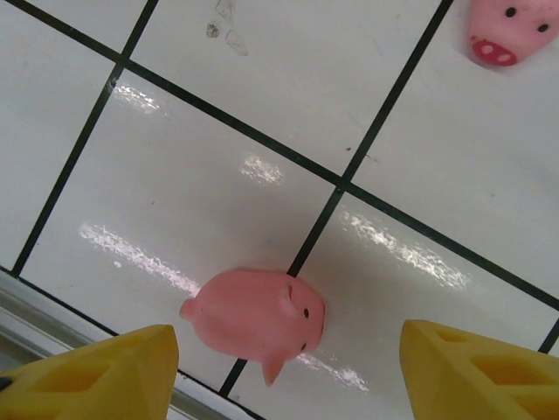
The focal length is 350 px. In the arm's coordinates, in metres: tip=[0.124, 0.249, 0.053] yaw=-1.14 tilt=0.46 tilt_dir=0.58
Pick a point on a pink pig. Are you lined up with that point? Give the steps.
Pink pig: at (263, 317)
Going straight down, the gripper lands at: (292, 309)
Gap right in the picture ≈ -0.011 m
Gap up in the picture ≈ -0.003 m
Picture right, in the arm's axes = (cos(yaw), sin(yaw)) = (cos(-1.14), sin(-1.14)) = (0.418, -0.909)
Picture up, in the arm's axes = (-sin(yaw), cos(yaw)) = (0.909, 0.418)
Move = gap right × picture right + gap up × picture up = -0.011 × (0.418, -0.909) + (-0.003) × (0.909, 0.418) = (-0.007, 0.009) m
Goal = tip + move = (0.124, 0.249) + (-0.007, 0.009) = (0.117, 0.258) m
Length of the move = √((-0.007)² + 0.009²) = 0.011 m
Lined up (within 0.02 m)? 0.011 < 0.02, so yes
